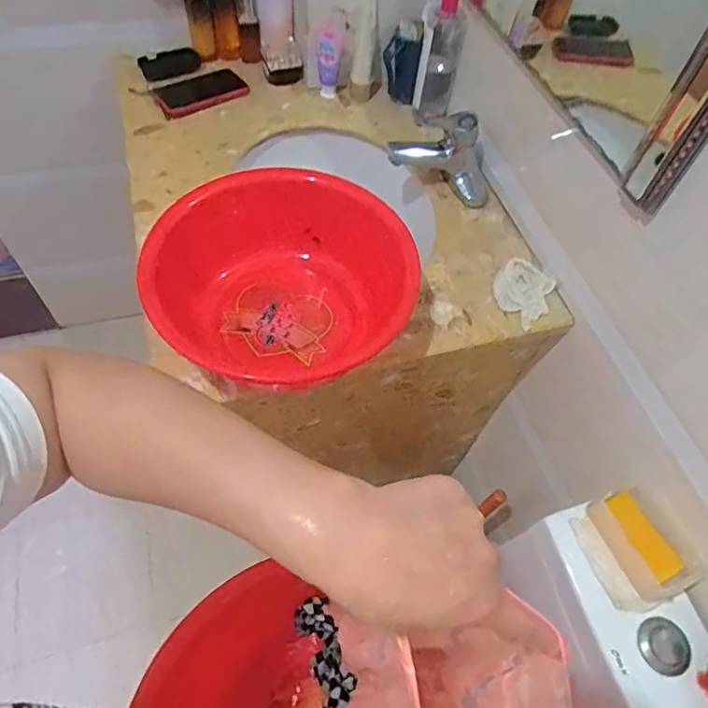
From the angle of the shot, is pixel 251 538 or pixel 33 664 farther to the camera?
pixel 33 664

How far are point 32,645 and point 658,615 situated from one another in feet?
4.863

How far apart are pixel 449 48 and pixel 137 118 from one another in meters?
0.625

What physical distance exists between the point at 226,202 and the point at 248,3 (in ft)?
1.880

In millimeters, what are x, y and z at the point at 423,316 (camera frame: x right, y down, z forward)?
(98, -53, 753)

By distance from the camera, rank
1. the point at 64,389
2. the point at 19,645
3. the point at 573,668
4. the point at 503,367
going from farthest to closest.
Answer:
the point at 19,645 → the point at 503,367 → the point at 573,668 → the point at 64,389

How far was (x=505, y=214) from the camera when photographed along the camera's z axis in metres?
0.887

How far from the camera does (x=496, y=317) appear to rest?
758mm

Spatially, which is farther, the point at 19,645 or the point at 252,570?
the point at 19,645

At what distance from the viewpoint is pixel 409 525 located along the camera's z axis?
26.0 cm

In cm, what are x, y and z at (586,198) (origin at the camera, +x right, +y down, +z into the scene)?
(36.5, -24.4, 83.8)

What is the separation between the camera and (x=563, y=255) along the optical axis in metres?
0.890

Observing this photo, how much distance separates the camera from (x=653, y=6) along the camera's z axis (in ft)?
4.208

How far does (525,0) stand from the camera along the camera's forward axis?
101.9cm

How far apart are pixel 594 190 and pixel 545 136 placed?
12.2 cm

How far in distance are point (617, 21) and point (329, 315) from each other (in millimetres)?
1150

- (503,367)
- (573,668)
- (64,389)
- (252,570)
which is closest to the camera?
(64,389)

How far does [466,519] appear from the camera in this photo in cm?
27.3

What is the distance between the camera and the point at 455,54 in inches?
37.44

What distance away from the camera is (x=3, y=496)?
25.6cm

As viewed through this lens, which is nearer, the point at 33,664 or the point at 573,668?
the point at 573,668

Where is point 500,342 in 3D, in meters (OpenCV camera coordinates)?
(0.206, -0.016, 0.753)

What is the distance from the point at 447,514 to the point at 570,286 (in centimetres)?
71.4
